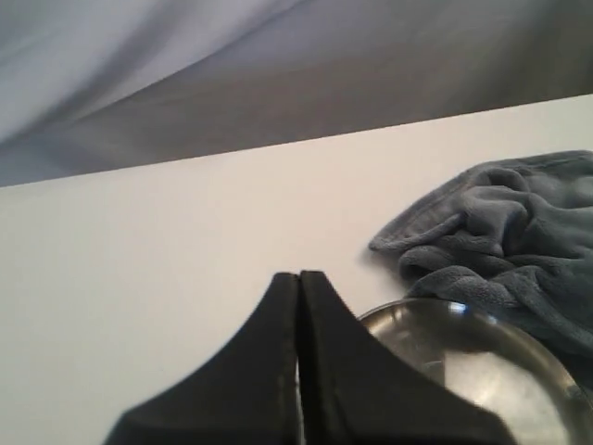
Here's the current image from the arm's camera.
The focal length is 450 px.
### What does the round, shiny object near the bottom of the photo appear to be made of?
It appears to be made of metal.

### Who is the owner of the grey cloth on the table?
The photo does not show who owns the cloth, so I cannot tell.

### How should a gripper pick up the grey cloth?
Pinch a raised fold and lift.

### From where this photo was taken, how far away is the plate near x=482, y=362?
Approx. 45.9cm.

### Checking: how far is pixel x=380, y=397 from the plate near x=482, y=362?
Approx. 45.5cm.

